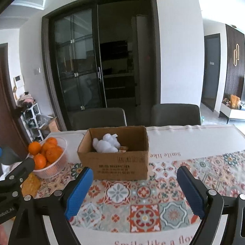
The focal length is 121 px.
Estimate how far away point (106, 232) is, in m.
0.265
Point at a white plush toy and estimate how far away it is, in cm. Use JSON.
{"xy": [105, 145], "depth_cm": 41.9}
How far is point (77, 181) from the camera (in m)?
0.090
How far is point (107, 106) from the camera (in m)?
2.968
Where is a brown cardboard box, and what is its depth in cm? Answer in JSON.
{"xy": [116, 166], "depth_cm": 37.8}
